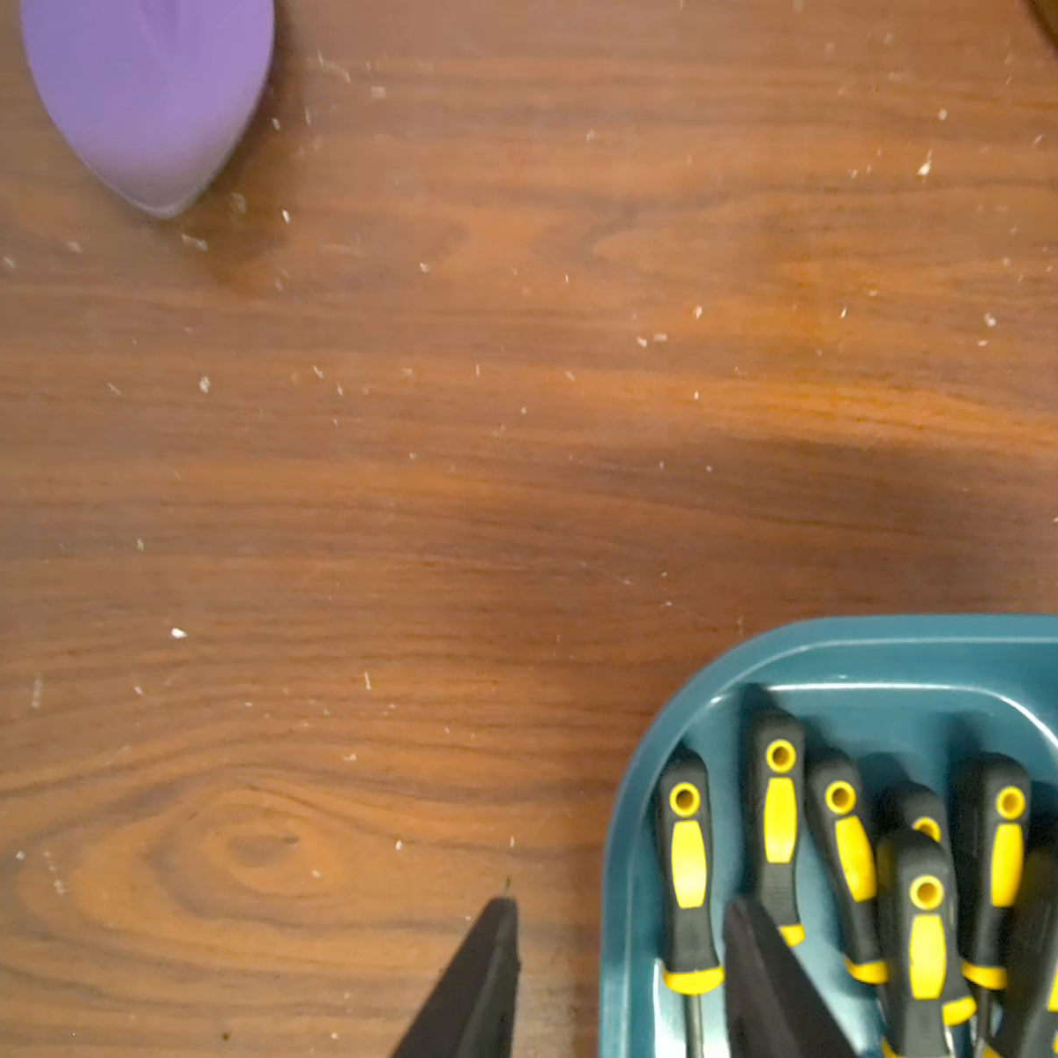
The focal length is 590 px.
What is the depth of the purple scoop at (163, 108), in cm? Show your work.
Real size: about 5.9 cm
Edge pixels: (46, 108), (254, 108)
Size in the image = 254 - 46 = 208 px
Depth = focal length * real size / size in the image = 590 * 5.9 / 208 = 16.7 cm
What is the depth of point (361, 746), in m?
0.176
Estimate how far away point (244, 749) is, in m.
0.174
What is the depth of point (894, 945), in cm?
14.9
